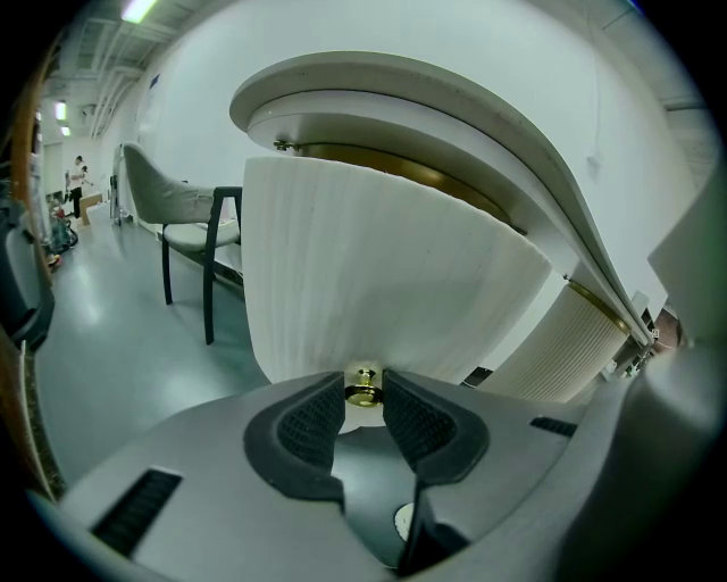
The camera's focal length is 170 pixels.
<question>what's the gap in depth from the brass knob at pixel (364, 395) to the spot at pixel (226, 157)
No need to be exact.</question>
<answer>around 56 cm</answer>
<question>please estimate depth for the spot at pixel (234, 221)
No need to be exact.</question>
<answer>around 63 cm</answer>
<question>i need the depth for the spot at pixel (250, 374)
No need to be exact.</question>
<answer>around 59 cm</answer>
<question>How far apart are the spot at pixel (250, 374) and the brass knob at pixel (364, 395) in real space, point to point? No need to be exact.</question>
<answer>around 73 cm</answer>
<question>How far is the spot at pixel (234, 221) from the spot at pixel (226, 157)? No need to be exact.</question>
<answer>around 47 cm</answer>
